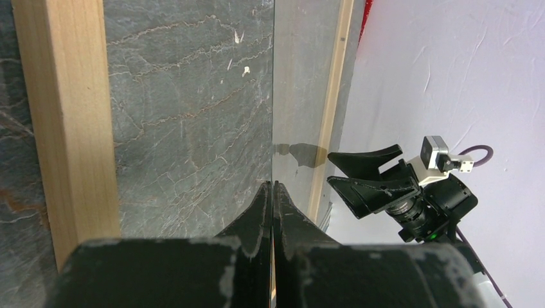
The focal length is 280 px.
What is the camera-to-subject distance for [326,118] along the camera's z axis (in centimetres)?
46.9

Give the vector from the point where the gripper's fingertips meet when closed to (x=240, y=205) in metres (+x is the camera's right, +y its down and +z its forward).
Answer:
(-0.029, 0.025, 0.088)

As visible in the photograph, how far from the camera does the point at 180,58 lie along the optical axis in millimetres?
135

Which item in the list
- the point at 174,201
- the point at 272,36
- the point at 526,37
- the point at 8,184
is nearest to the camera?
the point at 8,184

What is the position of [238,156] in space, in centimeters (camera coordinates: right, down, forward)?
(-3.0, 0.1, 21.2)

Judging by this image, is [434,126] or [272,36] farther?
[434,126]

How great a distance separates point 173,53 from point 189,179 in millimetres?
70

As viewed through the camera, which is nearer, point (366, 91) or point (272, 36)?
point (272, 36)

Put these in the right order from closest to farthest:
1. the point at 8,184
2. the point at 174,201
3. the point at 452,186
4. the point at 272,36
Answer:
the point at 8,184
the point at 174,201
the point at 272,36
the point at 452,186

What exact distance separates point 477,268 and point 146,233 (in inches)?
18.86

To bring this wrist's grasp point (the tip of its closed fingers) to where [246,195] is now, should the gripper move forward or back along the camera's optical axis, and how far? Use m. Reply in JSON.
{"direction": "forward", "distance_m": 0.095}

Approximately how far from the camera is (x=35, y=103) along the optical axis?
3.22 inches

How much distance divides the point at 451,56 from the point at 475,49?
0.043 metres

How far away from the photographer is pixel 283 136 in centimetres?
29.6

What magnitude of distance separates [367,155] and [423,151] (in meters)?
0.085

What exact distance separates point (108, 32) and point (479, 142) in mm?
734

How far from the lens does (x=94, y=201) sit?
0.098 meters

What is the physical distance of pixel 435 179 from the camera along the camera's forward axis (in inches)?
16.62

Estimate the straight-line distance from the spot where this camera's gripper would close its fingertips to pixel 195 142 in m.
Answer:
0.053

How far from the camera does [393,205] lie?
0.416 meters

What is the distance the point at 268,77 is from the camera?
0.763 ft

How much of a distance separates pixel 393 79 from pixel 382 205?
37.0cm

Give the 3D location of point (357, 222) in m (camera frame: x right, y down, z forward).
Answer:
(0.231, 0.193, 0.798)

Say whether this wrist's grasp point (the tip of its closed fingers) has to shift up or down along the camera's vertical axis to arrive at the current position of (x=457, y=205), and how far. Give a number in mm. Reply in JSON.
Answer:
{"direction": "down", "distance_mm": 62}

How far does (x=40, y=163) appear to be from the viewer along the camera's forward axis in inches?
3.46

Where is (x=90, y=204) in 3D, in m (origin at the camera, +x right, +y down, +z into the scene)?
(-0.065, 0.017, 0.096)

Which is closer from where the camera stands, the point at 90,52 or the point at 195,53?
the point at 90,52
